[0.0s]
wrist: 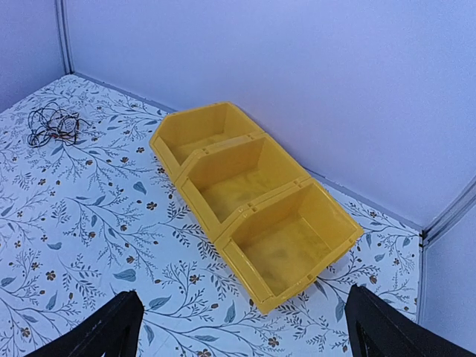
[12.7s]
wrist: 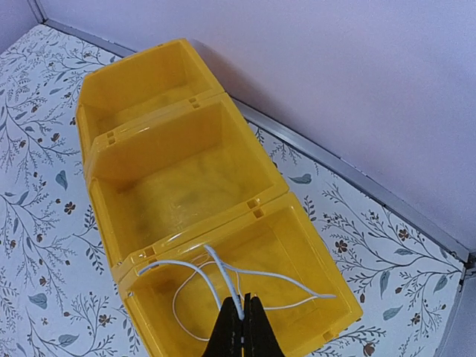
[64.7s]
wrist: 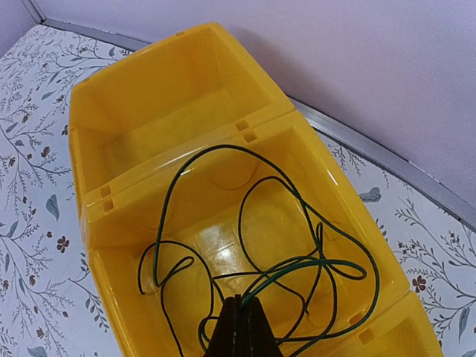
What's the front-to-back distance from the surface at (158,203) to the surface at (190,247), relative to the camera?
The surface at (190,247) is 51 mm farther back.
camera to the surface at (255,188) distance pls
It's roughly 205 mm from the lens.
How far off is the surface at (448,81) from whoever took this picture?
The depth is 134 mm.
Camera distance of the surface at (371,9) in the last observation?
Approximately 134 mm.
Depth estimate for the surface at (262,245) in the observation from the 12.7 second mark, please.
The surface at (262,245) in the observation from the 12.7 second mark sits about 255 mm away.
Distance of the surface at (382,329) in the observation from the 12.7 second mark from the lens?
The surface at (382,329) in the observation from the 12.7 second mark sits about 219 mm away.
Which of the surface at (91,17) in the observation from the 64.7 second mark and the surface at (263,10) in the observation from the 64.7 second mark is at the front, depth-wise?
The surface at (263,10) in the observation from the 64.7 second mark is closer.
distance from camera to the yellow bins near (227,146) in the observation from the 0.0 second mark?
I'd say 402 mm.
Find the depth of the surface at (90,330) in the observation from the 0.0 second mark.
62 mm.
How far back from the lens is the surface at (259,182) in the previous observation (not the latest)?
236 mm or so.
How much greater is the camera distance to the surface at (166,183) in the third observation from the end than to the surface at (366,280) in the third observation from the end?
It's 75 mm deeper.
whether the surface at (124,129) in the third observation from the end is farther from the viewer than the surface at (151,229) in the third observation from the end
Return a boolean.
true
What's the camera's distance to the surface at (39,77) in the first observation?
The surface at (39,77) in the first observation sits about 621 mm away.
